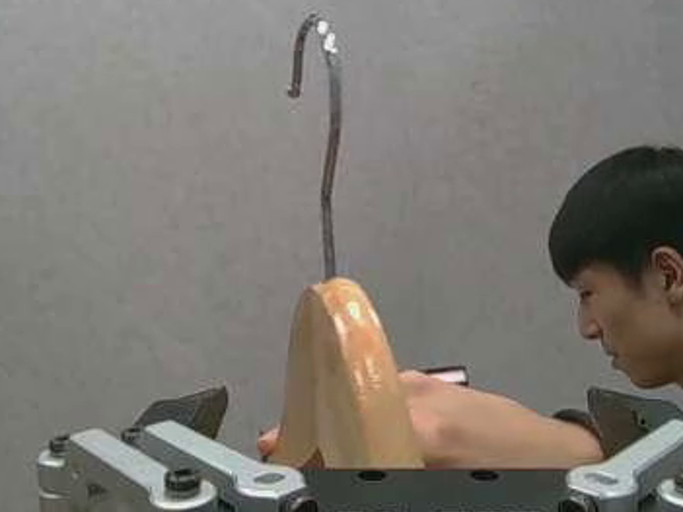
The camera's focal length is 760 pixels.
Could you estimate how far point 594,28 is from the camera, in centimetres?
174.2 cm
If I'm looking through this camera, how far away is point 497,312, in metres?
1.660 m
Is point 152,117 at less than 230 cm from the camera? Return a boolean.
true
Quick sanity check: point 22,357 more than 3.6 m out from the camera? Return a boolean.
false
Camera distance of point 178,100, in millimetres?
1588 mm
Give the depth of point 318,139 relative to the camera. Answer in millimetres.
1569 mm
